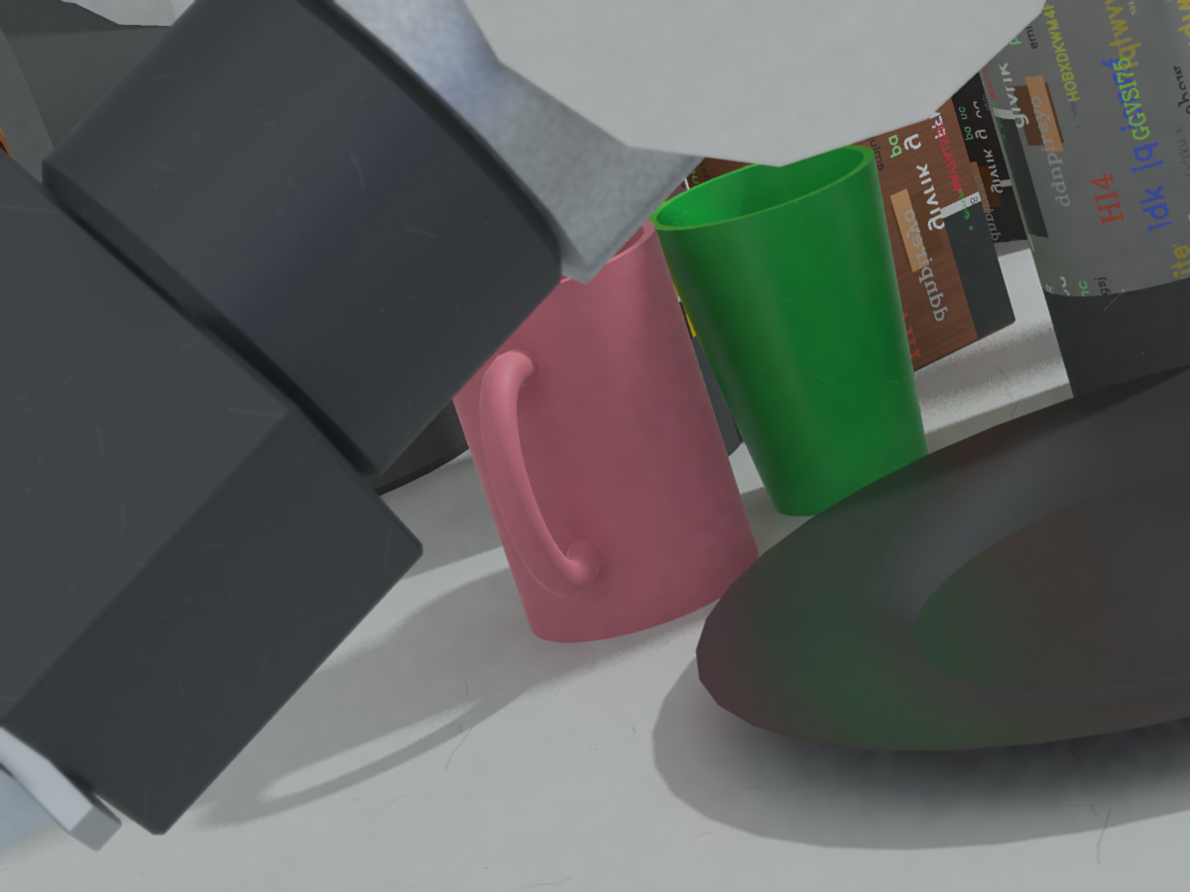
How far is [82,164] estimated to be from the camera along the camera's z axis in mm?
506

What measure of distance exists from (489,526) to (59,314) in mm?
581

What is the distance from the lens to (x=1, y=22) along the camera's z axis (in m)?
1.12

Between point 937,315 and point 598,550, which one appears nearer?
point 598,550

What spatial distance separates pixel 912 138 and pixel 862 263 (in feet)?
0.44

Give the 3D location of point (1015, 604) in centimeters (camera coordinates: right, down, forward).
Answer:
(10.5, 4.0, 85.1)

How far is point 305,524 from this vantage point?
1.653 ft

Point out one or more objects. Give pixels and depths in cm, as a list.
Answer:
- mug (607, 457): 92.1 cm

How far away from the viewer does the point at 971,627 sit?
2.772 ft

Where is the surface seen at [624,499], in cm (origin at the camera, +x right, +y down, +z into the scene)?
(0.8, 1.4, 92.5)

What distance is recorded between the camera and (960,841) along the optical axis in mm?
735

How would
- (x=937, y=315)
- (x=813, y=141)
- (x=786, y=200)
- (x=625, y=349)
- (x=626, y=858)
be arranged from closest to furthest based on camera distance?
1. (x=813, y=141)
2. (x=626, y=858)
3. (x=625, y=349)
4. (x=786, y=200)
5. (x=937, y=315)

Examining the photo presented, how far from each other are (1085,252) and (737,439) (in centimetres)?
16.0

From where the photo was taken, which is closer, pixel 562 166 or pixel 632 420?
pixel 562 166

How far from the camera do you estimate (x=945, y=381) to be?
107.3 centimetres

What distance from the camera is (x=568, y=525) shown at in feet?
3.05

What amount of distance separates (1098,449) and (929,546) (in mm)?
61

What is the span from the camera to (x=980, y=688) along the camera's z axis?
0.80 m
